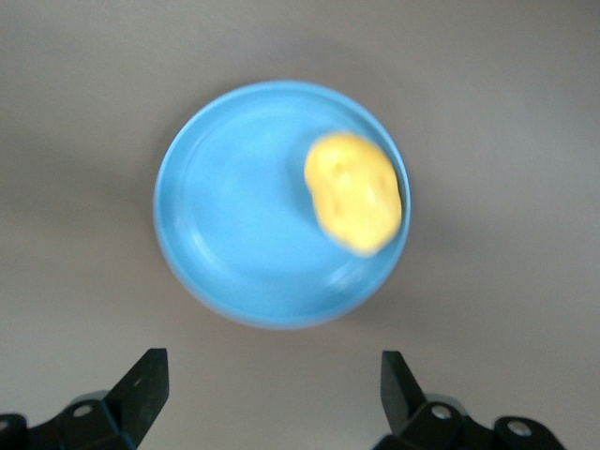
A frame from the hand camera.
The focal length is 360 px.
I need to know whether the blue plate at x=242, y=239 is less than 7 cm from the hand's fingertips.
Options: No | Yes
No
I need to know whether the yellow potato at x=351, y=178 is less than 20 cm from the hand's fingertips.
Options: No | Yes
Yes
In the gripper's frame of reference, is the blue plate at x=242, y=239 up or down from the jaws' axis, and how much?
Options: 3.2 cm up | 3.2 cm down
3.2 cm up
